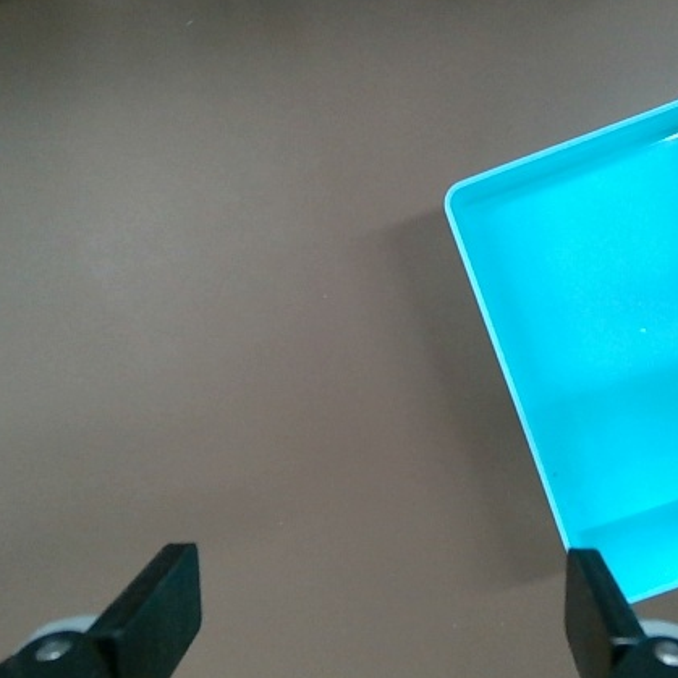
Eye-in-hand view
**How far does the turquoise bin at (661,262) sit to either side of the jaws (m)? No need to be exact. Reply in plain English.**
In the left-right direction, the turquoise bin at (661,262) is displaced from the claw by 0.20 metres right.

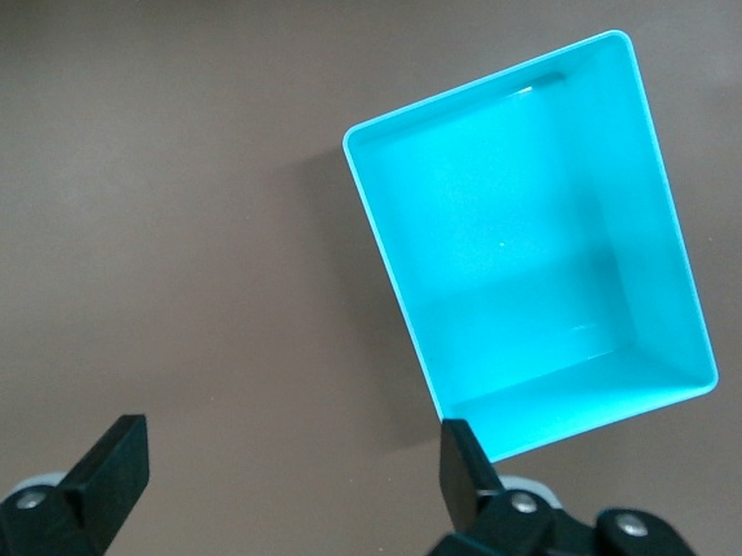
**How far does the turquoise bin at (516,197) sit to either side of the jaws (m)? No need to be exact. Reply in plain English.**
In the left-right direction, the turquoise bin at (516,197) is displaced from the claw by 0.20 metres right.

